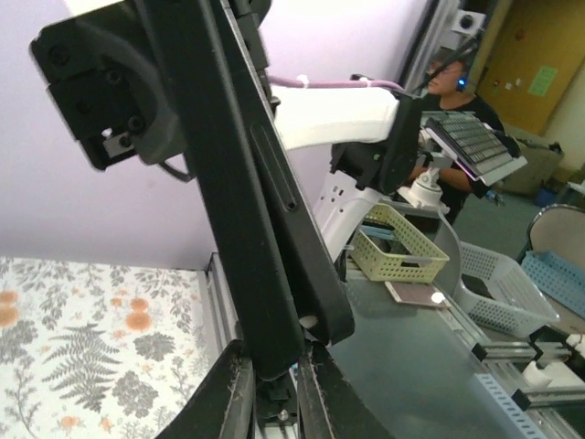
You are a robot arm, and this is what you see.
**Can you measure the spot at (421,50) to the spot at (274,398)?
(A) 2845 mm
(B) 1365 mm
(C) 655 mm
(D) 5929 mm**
(C) 655 mm

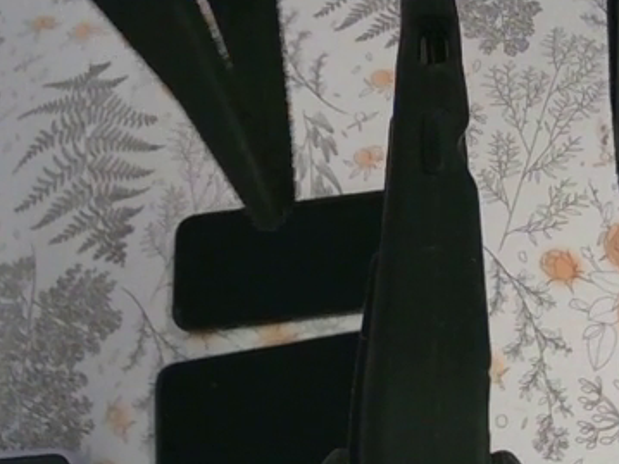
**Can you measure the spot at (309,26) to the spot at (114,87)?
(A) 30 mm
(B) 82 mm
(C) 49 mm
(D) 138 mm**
(D) 138 mm

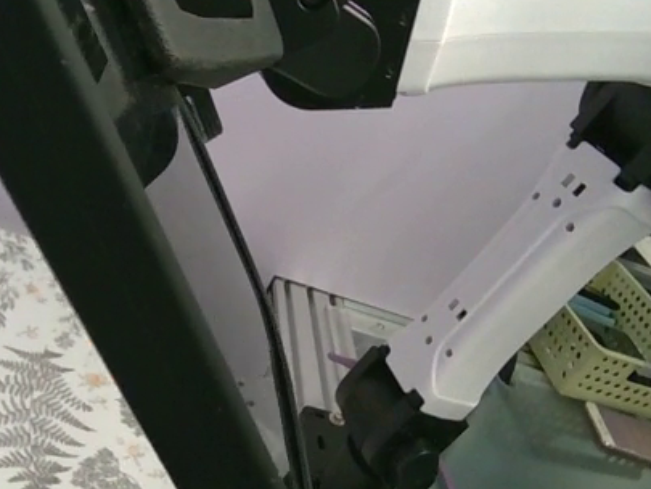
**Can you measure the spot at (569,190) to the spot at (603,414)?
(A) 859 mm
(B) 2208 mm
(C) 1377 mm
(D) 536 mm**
(D) 536 mm

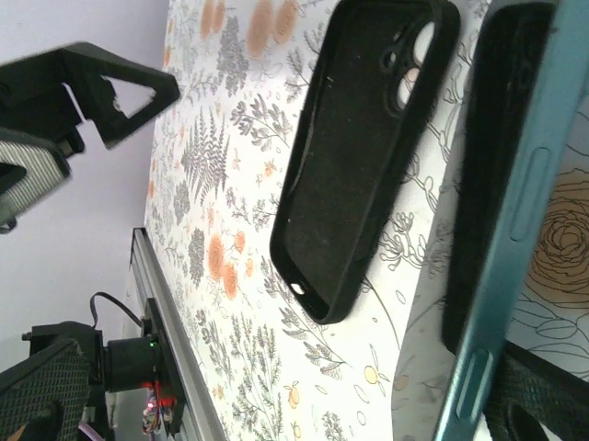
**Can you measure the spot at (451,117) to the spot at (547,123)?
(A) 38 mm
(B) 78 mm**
(B) 78 mm

